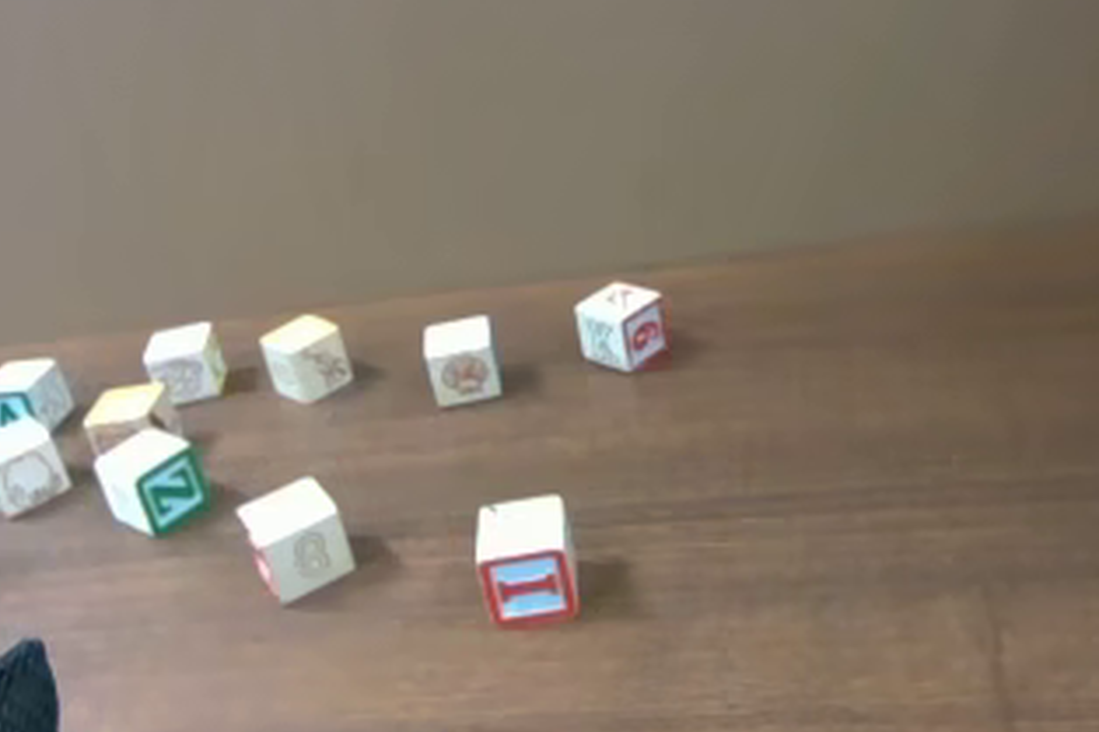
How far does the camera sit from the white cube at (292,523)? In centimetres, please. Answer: I'd say 41 cm.
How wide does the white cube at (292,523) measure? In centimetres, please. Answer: The white cube at (292,523): about 3 cm.
